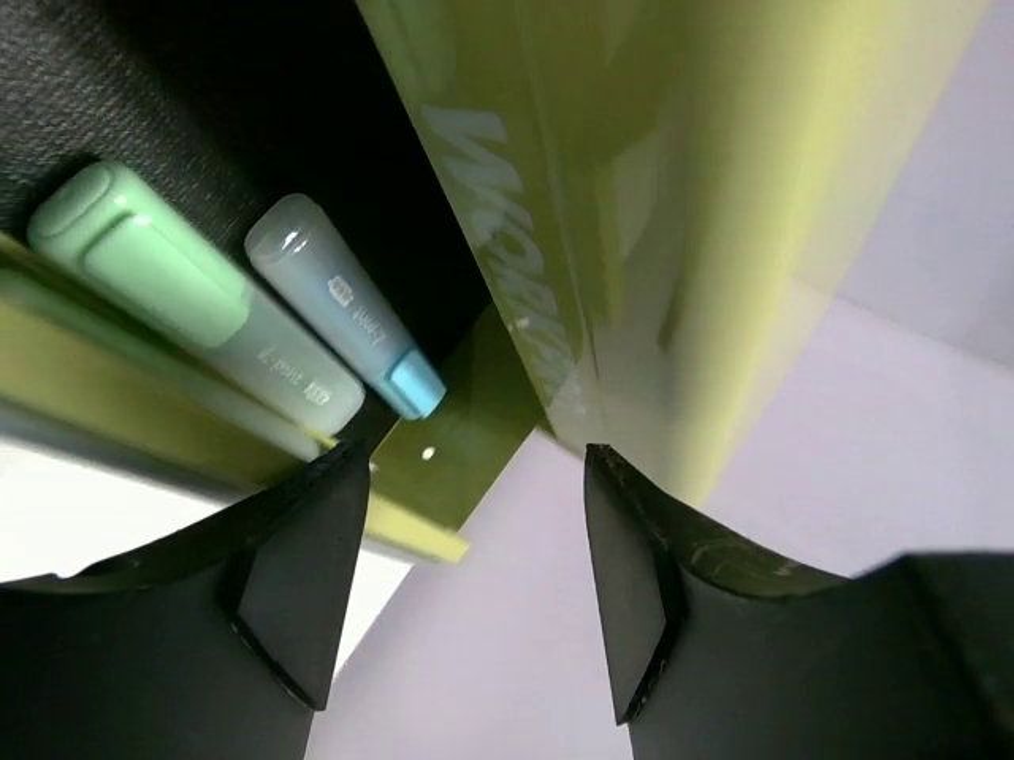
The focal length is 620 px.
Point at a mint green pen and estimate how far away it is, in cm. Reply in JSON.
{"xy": [103, 228], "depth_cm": 12.1}
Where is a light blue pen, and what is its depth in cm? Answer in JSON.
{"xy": [297, 249], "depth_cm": 16.5}
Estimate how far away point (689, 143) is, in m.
0.069
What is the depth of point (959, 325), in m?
0.562
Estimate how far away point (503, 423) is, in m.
0.270
